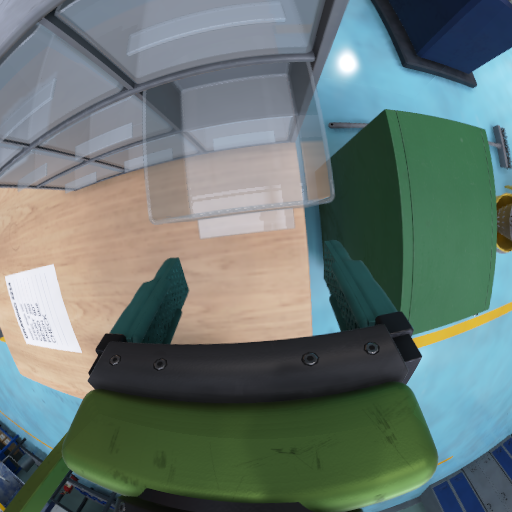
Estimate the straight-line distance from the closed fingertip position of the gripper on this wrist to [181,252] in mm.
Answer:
220

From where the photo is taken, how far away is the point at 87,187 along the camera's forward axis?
1.088 ft

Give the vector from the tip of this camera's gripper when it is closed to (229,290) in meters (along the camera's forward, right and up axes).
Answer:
(0.195, -0.038, -0.045)

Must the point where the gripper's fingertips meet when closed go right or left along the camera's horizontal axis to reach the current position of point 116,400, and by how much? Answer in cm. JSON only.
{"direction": "left", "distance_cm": 3.6}

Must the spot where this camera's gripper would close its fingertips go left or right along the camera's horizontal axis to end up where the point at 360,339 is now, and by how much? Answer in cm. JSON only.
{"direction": "right", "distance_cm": 3.3}

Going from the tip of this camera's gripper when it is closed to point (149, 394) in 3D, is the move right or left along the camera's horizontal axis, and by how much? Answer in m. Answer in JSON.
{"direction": "left", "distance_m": 0.026}

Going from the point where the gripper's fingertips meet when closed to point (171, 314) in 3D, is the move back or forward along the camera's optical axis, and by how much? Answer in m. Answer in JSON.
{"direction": "back", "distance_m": 0.026}

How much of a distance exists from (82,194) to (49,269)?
196 millimetres

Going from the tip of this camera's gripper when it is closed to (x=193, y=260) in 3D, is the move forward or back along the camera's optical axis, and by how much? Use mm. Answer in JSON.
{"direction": "forward", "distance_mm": 190}

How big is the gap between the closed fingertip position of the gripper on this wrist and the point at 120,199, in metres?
0.30

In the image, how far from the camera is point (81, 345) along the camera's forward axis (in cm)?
39.3

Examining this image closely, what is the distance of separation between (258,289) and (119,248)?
24.3cm

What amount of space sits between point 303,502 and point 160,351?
0.06 meters

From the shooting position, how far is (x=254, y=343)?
0.07 meters

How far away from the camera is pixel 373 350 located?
5.5cm

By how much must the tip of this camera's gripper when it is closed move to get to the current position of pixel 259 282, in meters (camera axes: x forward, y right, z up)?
(0.191, 0.008, -0.032)

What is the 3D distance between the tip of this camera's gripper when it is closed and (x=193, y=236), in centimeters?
20.8

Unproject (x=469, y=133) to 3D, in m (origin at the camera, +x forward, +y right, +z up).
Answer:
(0.273, 0.420, 0.241)

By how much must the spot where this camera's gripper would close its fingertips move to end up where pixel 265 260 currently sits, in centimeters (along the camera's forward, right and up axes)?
(18.5, 1.6, 0.1)

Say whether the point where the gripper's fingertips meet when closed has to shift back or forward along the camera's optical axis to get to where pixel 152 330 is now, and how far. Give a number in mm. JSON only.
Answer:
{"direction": "back", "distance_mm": 51}
